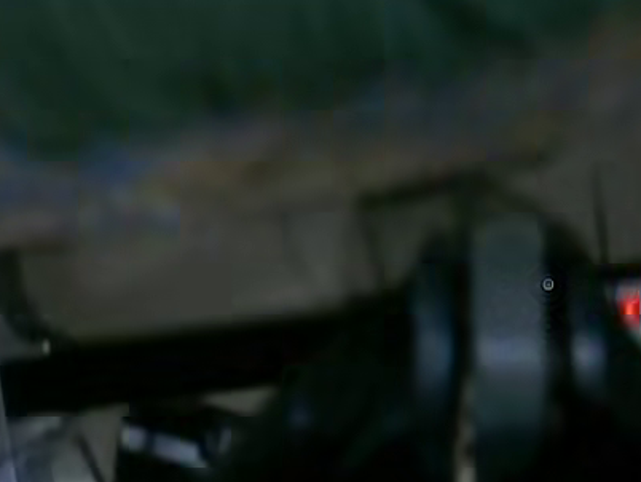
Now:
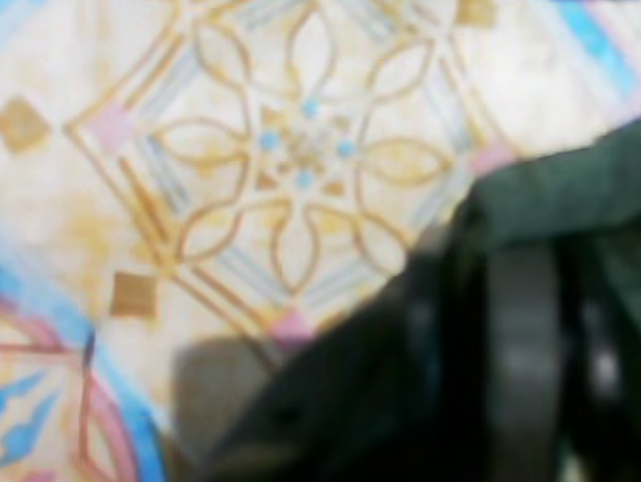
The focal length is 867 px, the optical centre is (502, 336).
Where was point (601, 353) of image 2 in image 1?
on the gripper
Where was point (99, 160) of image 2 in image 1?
out of view
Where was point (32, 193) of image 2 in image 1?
out of view
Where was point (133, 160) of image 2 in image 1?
out of view
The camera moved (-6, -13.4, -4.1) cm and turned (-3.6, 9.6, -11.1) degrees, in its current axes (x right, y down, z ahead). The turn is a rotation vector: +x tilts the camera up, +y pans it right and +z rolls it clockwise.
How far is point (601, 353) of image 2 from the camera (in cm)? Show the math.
Same point in image 1: it moves with the camera, so can't triangulate
Depth ≈ 9.4 cm
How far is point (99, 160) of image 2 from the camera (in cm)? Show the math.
Same point in image 1: out of view, so can't triangulate
Depth ≈ 14.5 cm
